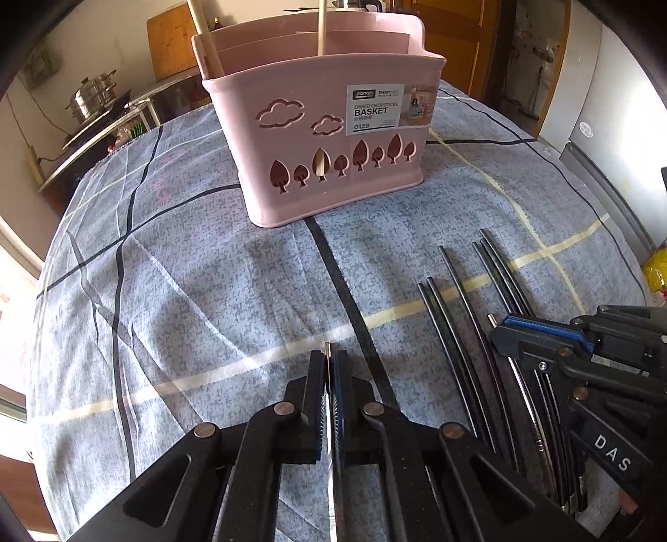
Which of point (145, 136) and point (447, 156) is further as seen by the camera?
point (145, 136)

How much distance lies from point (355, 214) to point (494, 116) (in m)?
0.353

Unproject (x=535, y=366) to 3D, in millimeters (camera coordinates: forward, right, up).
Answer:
(94, 103, -37)

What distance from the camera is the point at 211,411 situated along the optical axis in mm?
114

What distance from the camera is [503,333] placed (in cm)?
11.4

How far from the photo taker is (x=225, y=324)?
0.138 m

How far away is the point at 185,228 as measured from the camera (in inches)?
6.97

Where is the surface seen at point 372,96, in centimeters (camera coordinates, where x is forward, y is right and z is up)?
(11.6, 2.4, 11.4)

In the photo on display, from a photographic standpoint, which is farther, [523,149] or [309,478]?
[523,149]

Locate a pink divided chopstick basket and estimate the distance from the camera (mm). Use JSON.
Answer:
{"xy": [325, 138], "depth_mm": 134}

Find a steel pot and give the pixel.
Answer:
[94,96]

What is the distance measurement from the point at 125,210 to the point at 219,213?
135 mm

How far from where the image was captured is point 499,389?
112mm

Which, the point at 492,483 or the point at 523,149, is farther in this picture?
the point at 523,149

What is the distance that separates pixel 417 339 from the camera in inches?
5.11

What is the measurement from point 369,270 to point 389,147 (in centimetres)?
9.2

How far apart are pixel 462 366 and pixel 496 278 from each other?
6.7 cm

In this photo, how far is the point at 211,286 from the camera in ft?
0.490

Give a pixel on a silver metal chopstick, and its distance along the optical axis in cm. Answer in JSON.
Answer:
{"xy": [327, 349], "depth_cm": 12.9}

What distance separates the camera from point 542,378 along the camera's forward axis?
0.110m

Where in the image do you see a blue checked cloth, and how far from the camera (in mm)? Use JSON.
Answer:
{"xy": [208, 292], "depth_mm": 148}
